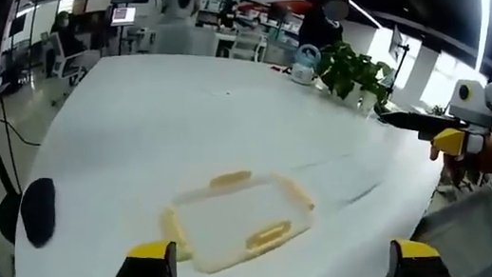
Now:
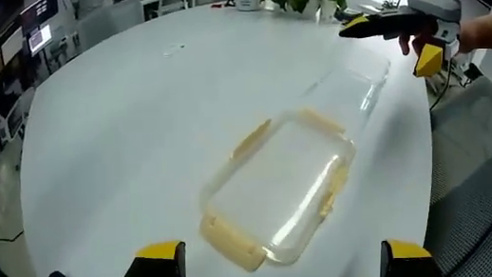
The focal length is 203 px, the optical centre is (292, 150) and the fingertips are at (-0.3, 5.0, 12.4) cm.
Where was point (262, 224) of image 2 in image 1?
[201, 238]
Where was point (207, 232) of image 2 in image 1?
[162, 219]
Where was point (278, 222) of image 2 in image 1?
[213, 242]
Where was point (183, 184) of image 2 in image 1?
[167, 185]
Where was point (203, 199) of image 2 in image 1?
[174, 201]
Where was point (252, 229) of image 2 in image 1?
[193, 235]
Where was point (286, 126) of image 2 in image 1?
[267, 185]
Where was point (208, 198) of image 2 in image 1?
[177, 205]
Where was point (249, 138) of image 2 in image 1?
[226, 176]
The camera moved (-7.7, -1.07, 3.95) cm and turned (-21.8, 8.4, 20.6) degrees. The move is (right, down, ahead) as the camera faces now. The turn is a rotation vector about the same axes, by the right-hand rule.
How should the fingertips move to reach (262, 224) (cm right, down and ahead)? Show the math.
Match in image 1: (201, 238)
Lens distortion: too large to triangulate
Depth ≈ 17.4 cm
Right of the camera ≈ -2.7 cm
Down from the camera ≈ 6.7 cm
From the fingertips = (right, down, depth) - fingertips = (-2.7, 6.7, 17.4) - (-0.3, 5.0, 12.4) = (-2.4, 1.7, 5.0) cm
Is that point where the fingertips would close? no
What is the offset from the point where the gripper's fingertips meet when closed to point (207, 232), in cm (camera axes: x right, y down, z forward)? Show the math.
Match in image 1: (162, 219)
Lens distortion: too large to triangulate
Depth ≈ 15.7 cm
Right of the camera ≈ -7.5 cm
Down from the camera ≈ 7.3 cm
From the fingertips = (right, down, depth) - fingertips = (-7.5, 7.3, 15.7) - (-0.3, 5.0, 12.4) = (-7.2, 2.3, 3.3) cm
Is that point where the fingertips would close? no
